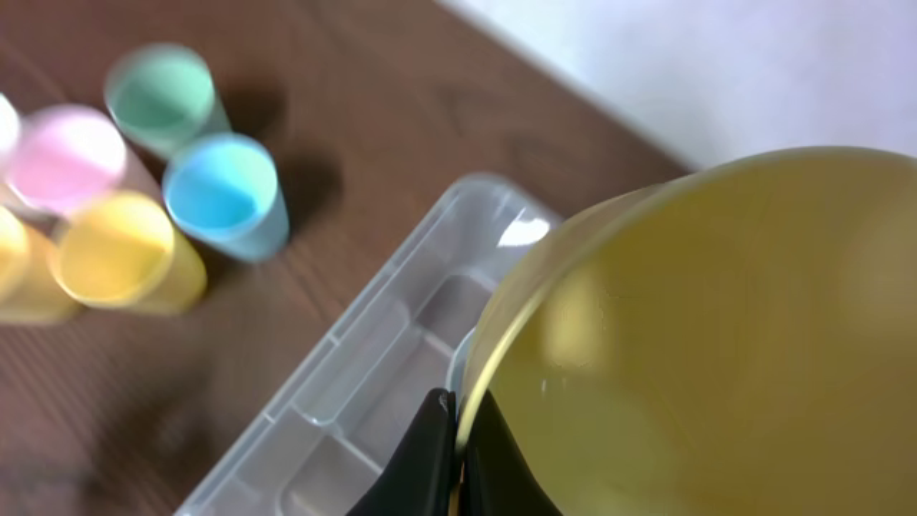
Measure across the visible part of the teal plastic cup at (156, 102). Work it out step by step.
Actual span ≈ 7.3 cm
Edges: (117, 121), (210, 77)
Apparent span = √((210 − 117)² + (121 − 77)²) = 103 px
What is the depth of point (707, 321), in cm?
13.1
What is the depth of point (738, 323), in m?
0.131
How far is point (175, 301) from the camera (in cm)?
34.5
